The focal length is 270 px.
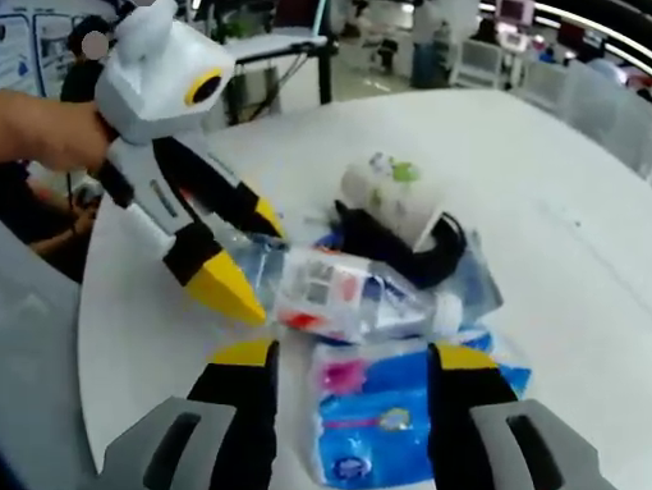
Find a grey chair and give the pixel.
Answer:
(4,335)

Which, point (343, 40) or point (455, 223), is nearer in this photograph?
point (455, 223)

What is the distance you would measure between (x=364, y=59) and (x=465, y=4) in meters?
2.285

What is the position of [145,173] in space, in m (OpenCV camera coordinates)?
(-0.100, -0.036, 0.121)

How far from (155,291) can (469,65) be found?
2.848 m

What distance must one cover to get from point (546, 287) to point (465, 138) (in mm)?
312

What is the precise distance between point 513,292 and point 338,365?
168 millimetres

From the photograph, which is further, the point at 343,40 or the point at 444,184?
the point at 343,40

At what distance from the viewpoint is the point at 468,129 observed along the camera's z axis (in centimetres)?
43.5

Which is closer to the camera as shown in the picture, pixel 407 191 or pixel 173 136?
pixel 173 136

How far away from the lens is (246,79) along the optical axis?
1.623 meters

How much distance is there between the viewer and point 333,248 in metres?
0.218

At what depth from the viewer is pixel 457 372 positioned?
0.255ft

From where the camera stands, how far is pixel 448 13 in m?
3.023

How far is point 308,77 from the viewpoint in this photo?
154.9cm

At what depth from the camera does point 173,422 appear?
50 mm

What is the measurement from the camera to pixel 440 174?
1.077 feet

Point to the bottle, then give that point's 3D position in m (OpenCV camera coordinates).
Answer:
[343,294], at (0.009, 0.028, 0.151)

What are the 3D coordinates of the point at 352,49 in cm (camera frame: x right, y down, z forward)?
(37.5, -324.7, 365.4)

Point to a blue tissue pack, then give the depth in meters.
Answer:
[375, 418], 0.129 meters
